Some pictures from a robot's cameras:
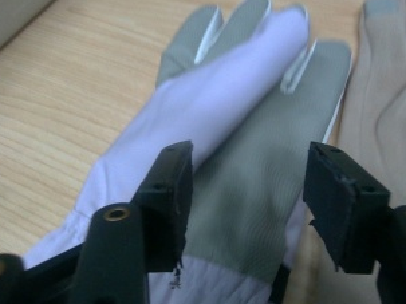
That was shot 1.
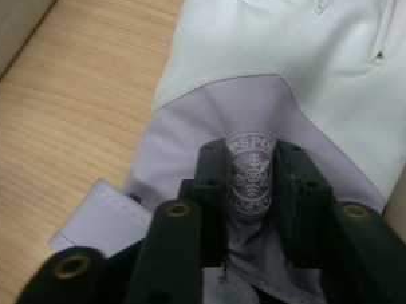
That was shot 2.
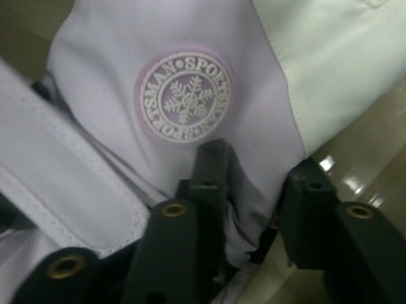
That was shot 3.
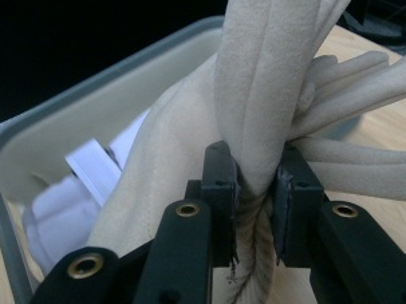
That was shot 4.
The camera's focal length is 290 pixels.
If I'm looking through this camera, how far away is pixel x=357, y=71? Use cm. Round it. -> approx. 12 centimeters
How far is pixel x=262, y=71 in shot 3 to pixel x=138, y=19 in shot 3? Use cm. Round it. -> approx. 4 centimeters
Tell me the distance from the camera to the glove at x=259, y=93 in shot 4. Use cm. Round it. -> approx. 8 centimeters
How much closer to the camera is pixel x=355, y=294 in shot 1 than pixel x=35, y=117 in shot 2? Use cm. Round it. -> 11 centimeters
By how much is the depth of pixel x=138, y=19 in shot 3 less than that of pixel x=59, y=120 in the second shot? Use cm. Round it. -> 13 centimeters
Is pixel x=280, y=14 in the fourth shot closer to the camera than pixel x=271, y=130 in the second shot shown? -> yes
